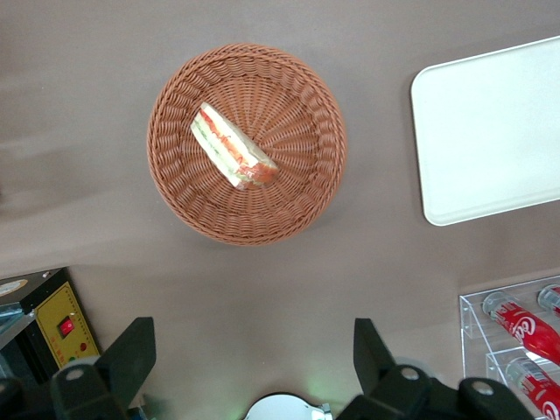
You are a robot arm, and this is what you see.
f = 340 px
The gap between the jaw tips and the round reddish-brown woven wicker basket at 261,87 is about 0.43 meters.
